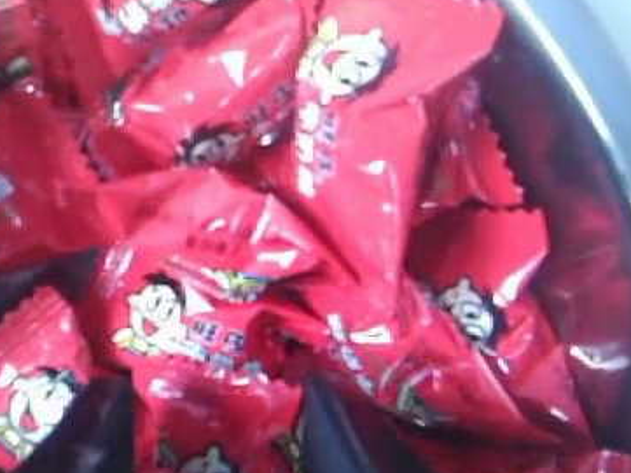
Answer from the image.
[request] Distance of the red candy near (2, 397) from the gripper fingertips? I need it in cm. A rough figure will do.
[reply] approx. 4 cm
